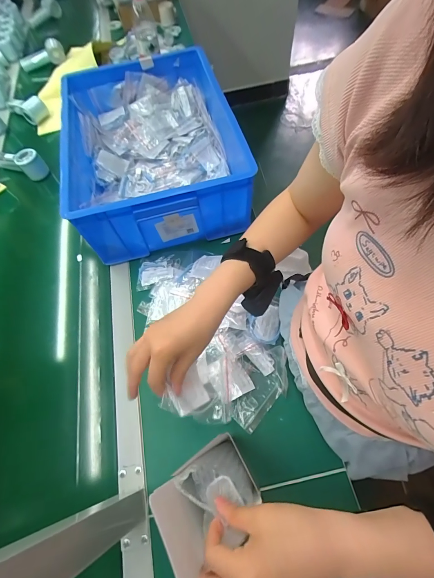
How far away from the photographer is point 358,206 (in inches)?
8.10

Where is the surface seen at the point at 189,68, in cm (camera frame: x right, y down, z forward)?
(-6.8, -53.8, 70.2)

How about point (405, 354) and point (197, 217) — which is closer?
point (405, 354)

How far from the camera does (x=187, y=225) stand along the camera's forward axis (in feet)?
1.911

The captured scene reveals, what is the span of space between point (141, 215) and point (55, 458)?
2.649ft

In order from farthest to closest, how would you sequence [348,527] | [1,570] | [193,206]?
[193,206] → [348,527] → [1,570]

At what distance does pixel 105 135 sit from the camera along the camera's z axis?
690mm

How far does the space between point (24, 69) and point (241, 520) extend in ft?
4.653

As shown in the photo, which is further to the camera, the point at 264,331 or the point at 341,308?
the point at 264,331

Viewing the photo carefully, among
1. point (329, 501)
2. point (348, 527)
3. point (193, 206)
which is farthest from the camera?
point (193, 206)

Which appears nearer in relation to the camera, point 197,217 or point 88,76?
point 197,217

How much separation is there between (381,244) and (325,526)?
22.5 centimetres

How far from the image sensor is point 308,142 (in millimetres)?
1853

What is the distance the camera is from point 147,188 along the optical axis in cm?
67.7

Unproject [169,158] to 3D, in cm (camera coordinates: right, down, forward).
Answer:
(-11.4, -31.5, 69.2)

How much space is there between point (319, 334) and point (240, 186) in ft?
1.046

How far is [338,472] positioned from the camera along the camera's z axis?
427 mm

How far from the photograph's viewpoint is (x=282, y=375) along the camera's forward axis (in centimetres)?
48.3

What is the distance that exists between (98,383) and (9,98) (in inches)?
36.11

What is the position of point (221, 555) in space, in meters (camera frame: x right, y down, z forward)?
(0.003, 0.207, 0.224)

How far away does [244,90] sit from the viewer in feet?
6.568

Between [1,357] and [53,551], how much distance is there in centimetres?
115.1

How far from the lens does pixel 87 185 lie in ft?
2.123
